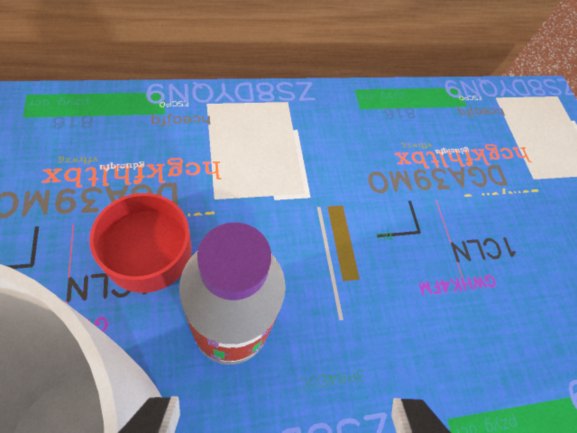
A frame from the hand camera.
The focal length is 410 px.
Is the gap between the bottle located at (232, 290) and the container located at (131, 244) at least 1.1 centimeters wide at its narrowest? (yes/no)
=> yes
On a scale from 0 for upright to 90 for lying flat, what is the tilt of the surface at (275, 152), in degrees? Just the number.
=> 90
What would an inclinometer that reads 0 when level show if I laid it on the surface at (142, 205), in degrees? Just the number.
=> 89
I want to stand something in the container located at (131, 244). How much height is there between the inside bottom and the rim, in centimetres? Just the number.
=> 2.3
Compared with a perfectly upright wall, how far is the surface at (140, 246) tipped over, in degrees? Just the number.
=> 90
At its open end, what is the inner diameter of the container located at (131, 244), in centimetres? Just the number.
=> 5.9
